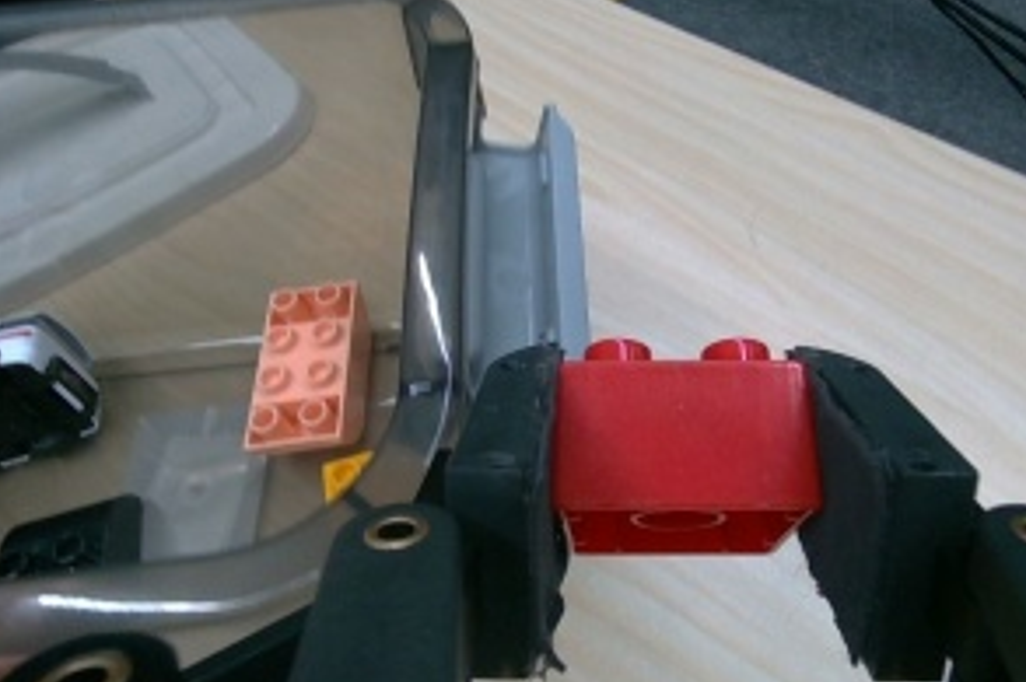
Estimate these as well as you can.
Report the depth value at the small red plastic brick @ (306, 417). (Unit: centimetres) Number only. 24.5
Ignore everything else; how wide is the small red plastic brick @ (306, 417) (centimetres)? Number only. 3.4
